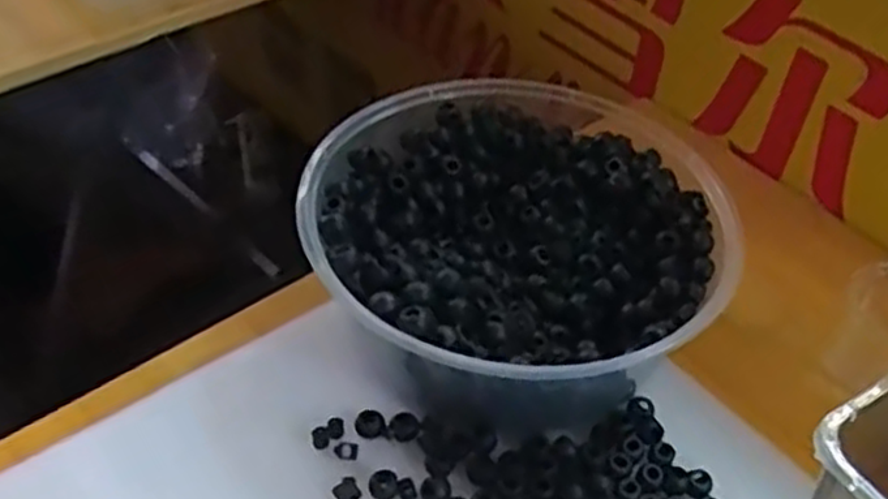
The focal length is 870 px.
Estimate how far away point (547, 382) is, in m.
0.492
